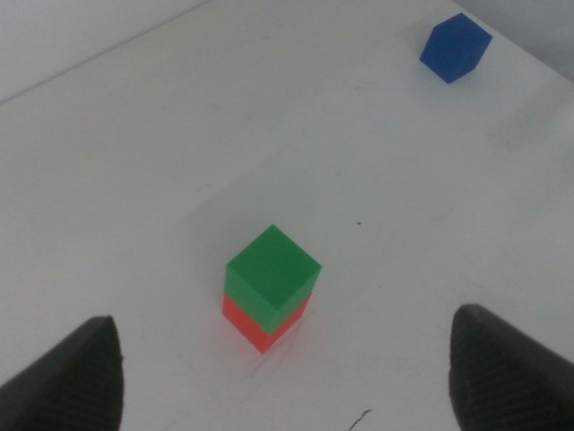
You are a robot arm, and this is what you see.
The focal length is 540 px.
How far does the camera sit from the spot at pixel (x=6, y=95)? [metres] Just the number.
0.55
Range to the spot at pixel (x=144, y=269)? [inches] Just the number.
20
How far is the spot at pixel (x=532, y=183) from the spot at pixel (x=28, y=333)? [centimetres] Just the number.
52
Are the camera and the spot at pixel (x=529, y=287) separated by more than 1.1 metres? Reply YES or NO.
NO
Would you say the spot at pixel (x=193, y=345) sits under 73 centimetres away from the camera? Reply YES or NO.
YES
